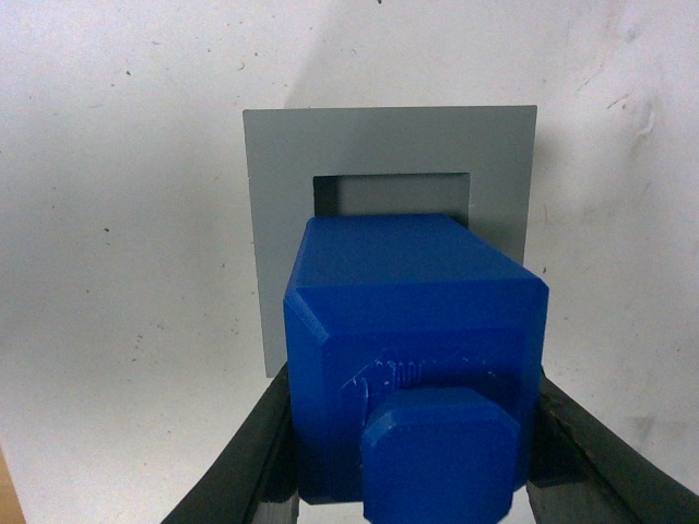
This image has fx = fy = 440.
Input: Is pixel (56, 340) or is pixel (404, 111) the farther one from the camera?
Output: Pixel (56, 340), I'd say.
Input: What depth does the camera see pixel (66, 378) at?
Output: Looks like 23.8 centimeters.
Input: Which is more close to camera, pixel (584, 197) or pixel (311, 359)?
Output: Pixel (311, 359) is nearer the lens.
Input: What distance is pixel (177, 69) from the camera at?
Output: Approximately 19.8 centimeters.
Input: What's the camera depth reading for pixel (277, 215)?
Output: Pixel (277, 215) sits about 13.9 centimeters away.
